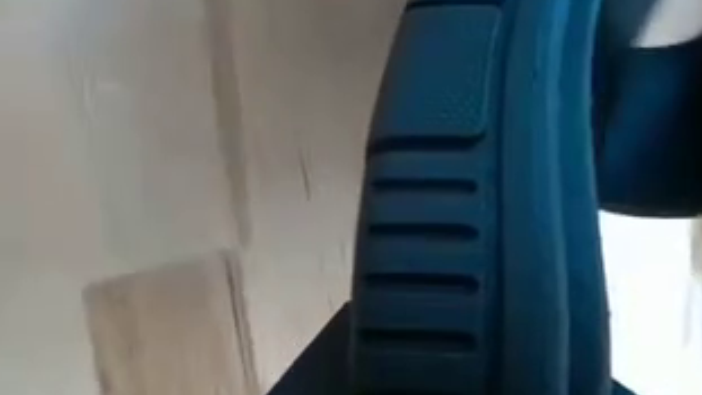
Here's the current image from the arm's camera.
Q: Which object has the greater depth, pixel x=565, y=296 or pixel x=278, y=283?
A: pixel x=278, y=283
Q: Estimate the distance from the camera to pixel x=569, y=123.
A: approx. 2.8 in
Q: Any idea how far pixel x=563, y=220 is from pixel x=565, y=296?
A: approx. 0.3 in
Q: Depth of pixel x=439, y=274 from the viewer?
A: approx. 2.6 in
Q: How far would I have to move to get from pixel x=439, y=274 to pixel x=111, y=346 in a straight line?
A: approx. 4.9 in
